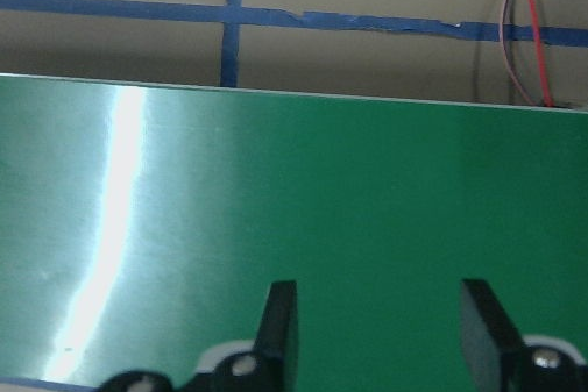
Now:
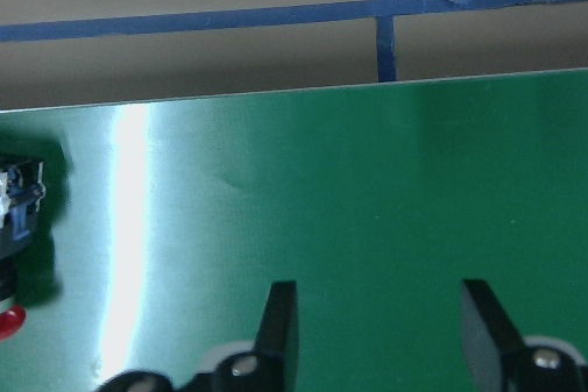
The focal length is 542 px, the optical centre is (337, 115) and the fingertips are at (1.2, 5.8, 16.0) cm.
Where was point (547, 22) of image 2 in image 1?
[383, 49]
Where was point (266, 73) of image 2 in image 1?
[116, 62]
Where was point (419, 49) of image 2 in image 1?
[261, 59]
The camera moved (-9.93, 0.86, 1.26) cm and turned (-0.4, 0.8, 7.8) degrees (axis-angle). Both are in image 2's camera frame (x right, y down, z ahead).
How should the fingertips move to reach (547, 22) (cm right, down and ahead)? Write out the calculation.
In image 1: (383, 49)
Lens distortion: small
With the camera's turn undone = (383, 49) rotated by (0.4, -0.8, -7.8) degrees = (366, 40)
Disparity in x = 366 - 547 = -181 px
Pixels from centre = 366 - 337 = 29 px
Depth = (focal length * move right - pixels from centre * move ahead) / disparity = (542 * (-9.93) - 29 * 1.26) / (-181) = (-5382.06 - 36.54) / (-181) = -5418.6 / (-181) = 29.9 cm
Right of the camera = (x - centre x) * depth / focal length = (547 - 337) * 29.9 / 542 = 11.6 cm
Down from the camera = (y - centre y) * depth / focal length = (22 - 115) * 29.9 / 542 = -5.1 cm
Offset = (right, down, depth) - fingertips = (11.6, -5.1, 29.9) - (1.2, 5.8, 16.0) = (10.4, -10.9, 13.9) cm
Between the fingers? no
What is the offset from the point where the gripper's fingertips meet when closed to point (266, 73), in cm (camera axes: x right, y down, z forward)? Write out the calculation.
In image 1: (116, 62)
Lens distortion: small
With the camera's turn undone = (116, 62) rotated by (0.4, -0.8, -7.8) degrees = (102, 89)
Disparity in x = 102 - 266 = -164 px
Pixels from centre = 102 - 337 = -235 px
Depth = (focal length * move right - pixels from centre * move ahead) / disparity = (542 * (-9.93) - (-235) * 1.26) / (-164) = (-5382.06 - (-296.1)) / (-164) = -5085.96 / (-164) = 31.0 cm
Right of the camera = (x - centre x) * depth / focal length = (266 - 337) * 31.0 / 542 = -4.1 cm
Down from the camera = (y - centre y) * depth / focal length = (73 - 115) * 31.0 / 542 = -2.4 cm
Offset = (right, down, depth) - fingertips = (-4.1, -2.4, 31.0) - (1.2, 5.8, 16.0) = (-5.3, -8.2, 15.0) cm
Between the fingers? no
